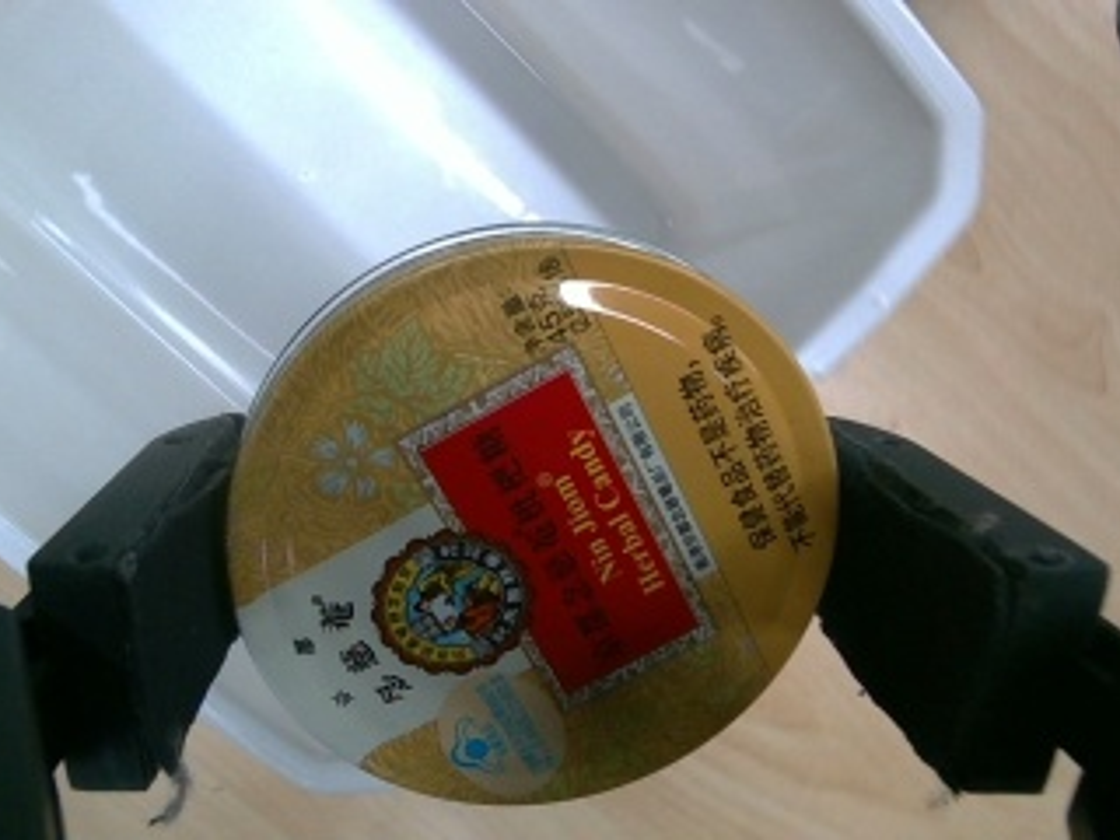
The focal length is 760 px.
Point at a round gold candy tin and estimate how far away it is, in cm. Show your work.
Pixel: (537, 488)
Endpoints: (232, 514), (834, 514)
Size in the image = 834 - 232 = 602 px
True size: about 5.9 cm
Distance = focal length * true size / size in the image = 760 * 5.9 / 602 = 7.4 cm
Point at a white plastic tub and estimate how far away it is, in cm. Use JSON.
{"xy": [57, 194], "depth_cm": 24.7}
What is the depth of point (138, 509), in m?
0.069
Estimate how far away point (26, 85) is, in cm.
24.2
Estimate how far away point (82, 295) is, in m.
0.252
